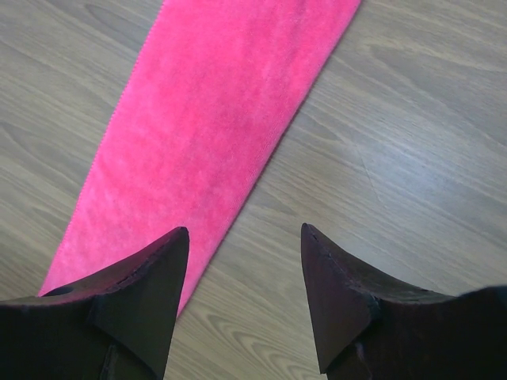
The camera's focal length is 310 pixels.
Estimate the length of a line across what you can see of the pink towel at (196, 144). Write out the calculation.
Real size ~ 14.8 cm
Opposite edges: (120, 100), (255, 179)
Size in pixels = sqrt((255 - 120)**2 + (179 - 100)**2) = 156 px
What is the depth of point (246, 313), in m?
0.298
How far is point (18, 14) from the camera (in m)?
0.303
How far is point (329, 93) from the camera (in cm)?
24.9
